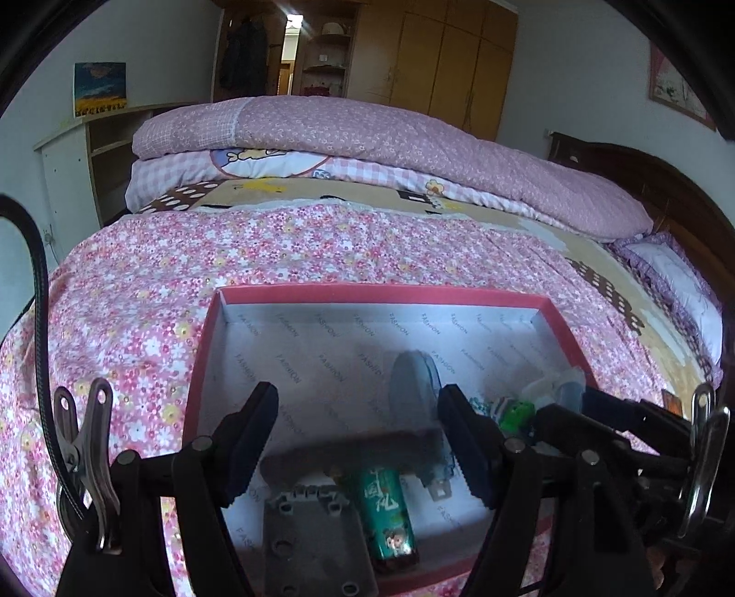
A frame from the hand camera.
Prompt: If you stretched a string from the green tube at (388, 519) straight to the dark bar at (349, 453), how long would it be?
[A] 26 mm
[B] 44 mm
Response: B

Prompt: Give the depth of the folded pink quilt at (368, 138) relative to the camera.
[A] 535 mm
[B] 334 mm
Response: A

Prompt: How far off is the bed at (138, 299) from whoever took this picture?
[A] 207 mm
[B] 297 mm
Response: A

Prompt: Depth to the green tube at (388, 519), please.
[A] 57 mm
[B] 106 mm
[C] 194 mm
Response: B

